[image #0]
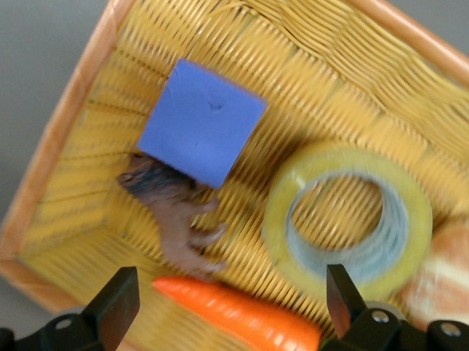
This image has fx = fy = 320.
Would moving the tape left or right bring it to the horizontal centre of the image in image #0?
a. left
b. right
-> a
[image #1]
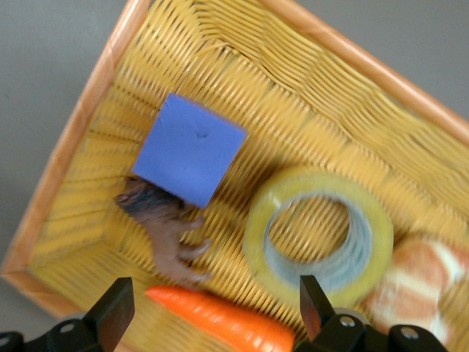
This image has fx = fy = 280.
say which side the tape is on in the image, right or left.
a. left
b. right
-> b
